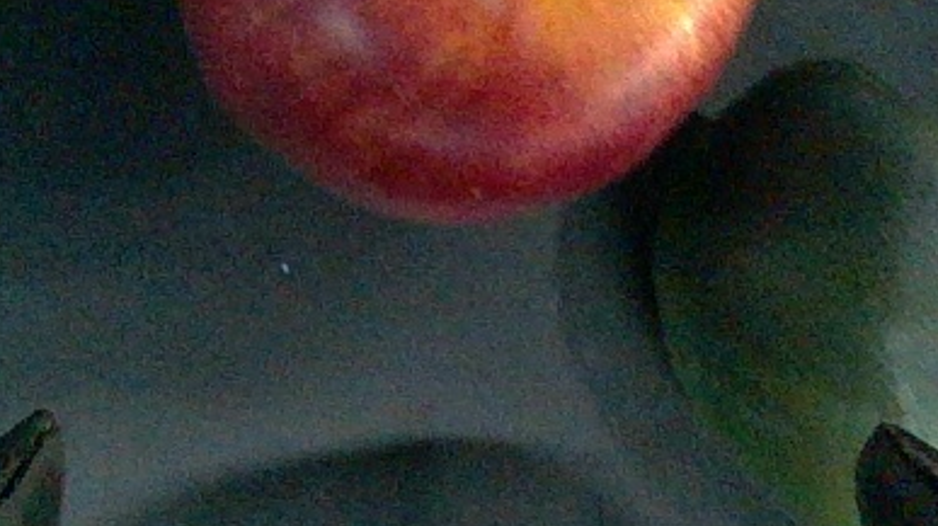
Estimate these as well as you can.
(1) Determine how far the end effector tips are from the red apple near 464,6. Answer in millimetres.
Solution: 49mm
